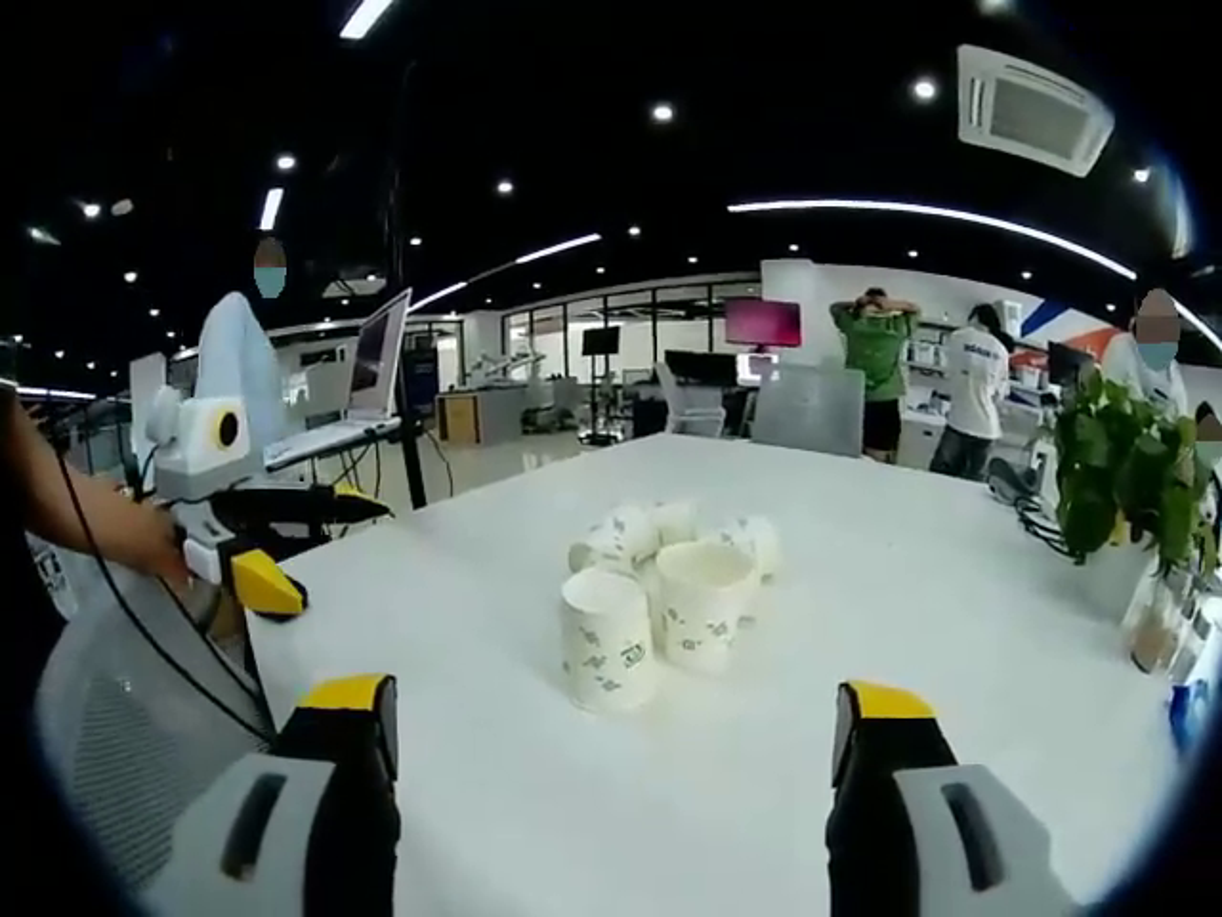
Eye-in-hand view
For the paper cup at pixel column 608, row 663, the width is 57 millimetres.
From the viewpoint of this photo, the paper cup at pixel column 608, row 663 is 242 millimetres away.
